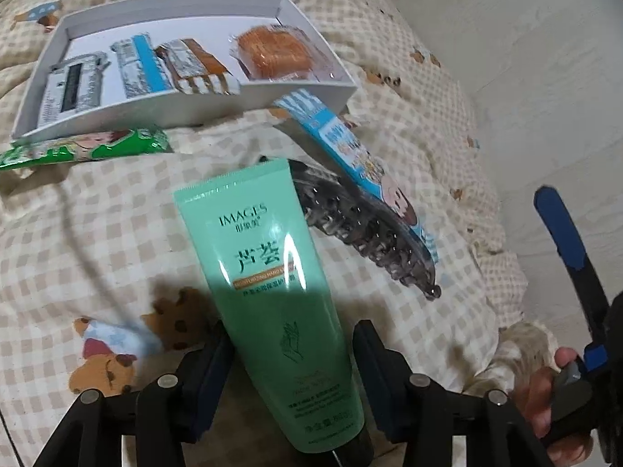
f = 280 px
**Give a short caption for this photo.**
Gripper reaching for a hand cream tube

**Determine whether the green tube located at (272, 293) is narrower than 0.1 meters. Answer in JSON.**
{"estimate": true}

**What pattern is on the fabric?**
It has a beige and white check with cartoon bears.

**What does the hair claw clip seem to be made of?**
Dark, translucent plastic

